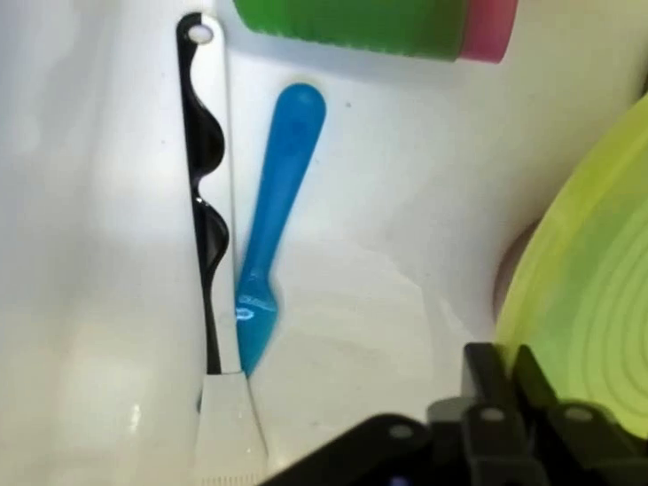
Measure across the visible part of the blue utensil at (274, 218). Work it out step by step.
Physical size ≈ 13.7 cm
Edges: (241, 360), (306, 83)
Size in pixels = √((306 − 241)² + (360 − 83)²) = 285 px
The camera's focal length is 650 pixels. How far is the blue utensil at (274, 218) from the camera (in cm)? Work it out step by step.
Depth = focal length × physical size ÷ size in pixels = 650 × 13.7 ÷ 285 = 31.2 cm
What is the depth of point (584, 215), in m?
0.146
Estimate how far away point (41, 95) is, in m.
0.277
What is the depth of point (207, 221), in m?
0.302
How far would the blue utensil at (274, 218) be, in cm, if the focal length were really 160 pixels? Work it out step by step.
Depth = focal length × physical size ÷ size in pixels = 160 × 13.7 ÷ 285 = 7.7 cm
